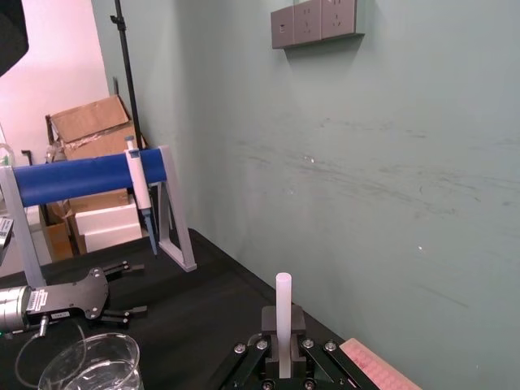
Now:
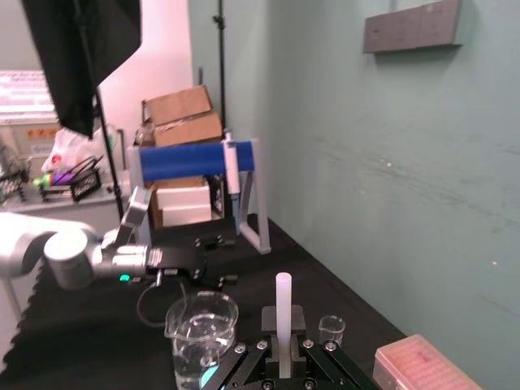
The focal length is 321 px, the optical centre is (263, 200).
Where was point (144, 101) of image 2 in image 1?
[48, 117]
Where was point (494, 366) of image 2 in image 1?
[431, 350]
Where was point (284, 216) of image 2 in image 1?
[218, 226]
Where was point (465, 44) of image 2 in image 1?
[367, 33]
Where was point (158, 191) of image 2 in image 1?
[77, 215]
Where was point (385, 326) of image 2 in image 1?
[322, 333]
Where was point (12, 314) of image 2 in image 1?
out of view
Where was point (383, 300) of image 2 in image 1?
[324, 299]
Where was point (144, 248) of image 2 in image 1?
[19, 291]
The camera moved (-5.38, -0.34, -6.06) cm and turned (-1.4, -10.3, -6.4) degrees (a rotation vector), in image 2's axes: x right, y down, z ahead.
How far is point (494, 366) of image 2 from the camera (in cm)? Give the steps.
Same point in image 1: (431, 350)
Lens distortion: small
Without the rotation = (431, 350) rotated by (1.4, 10.3, 6.4) degrees = (490, 380)
Disparity in y = 380 - 366 = 14 px
Pixels from centre = 380 - 200 = 180 px
Depth = (focal length * move down - pixels from centre * move ahead) / disparity = (321 * (-0.34) - 180 * (-6.06)) / 14 = (-109.14 - (-1090.8)) / 14 = 981.66 / 14 = 70.1 cm
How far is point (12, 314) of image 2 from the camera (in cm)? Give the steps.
Same point in image 1: out of view, so can't triangulate
Depth ≈ 126.4 cm
